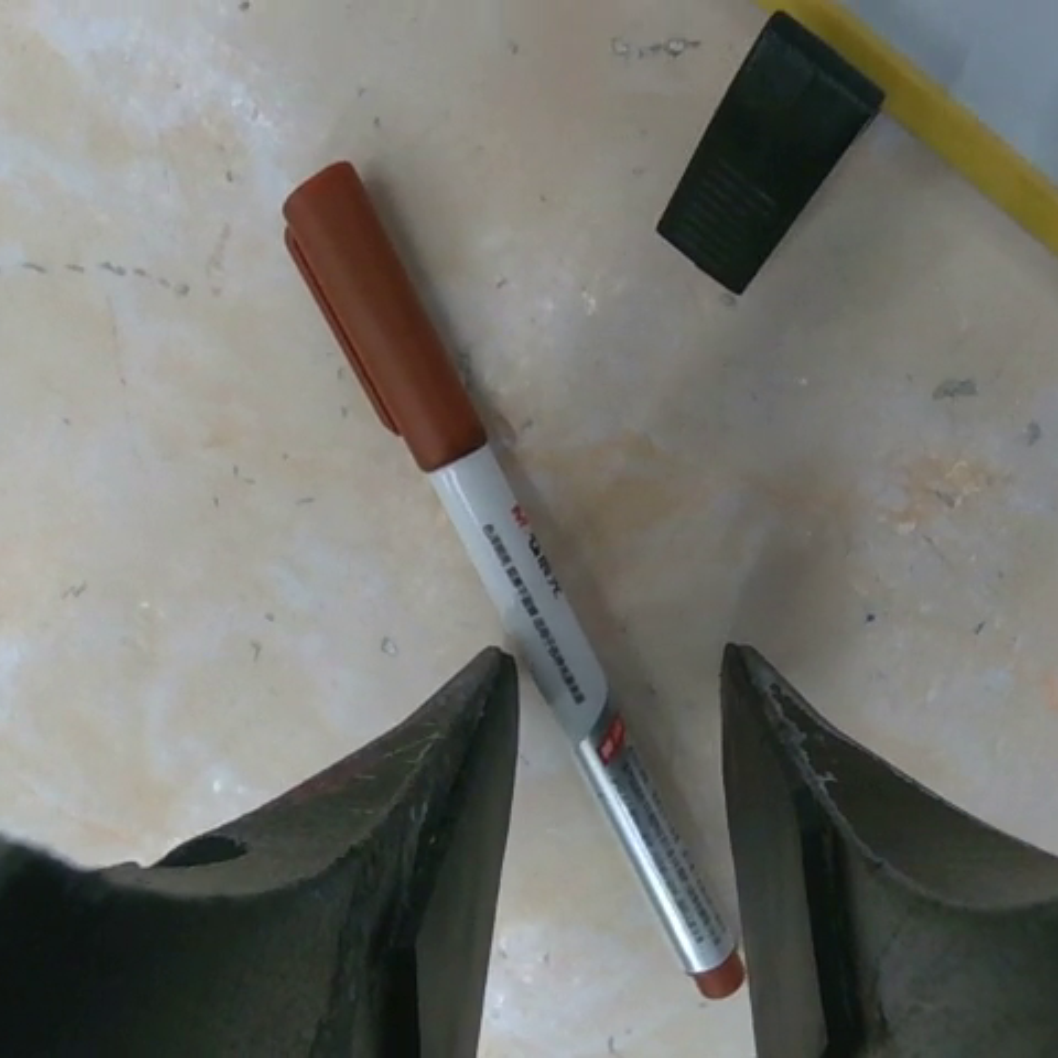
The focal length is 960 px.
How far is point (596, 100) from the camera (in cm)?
12.8
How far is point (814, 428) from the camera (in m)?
0.139
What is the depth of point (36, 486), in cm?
15.1
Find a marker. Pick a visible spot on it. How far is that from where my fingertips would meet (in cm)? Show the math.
Where the fingertips would meet: at (618, 667), depth ≈ 14.9 cm
Marker: at (342, 252), depth ≈ 12.9 cm
Ahead = object depth - fingertip depth = 12.9 - 14.9 = -2.0 cm
Right of the fingertips ≈ -3.7 cm
Down from the fingertips ≈ -5.9 cm
Distance = √(ahead² + right² + down²) = √((-2.0)² + (-3.7)² + (-5.9)²) = 7.2 cm
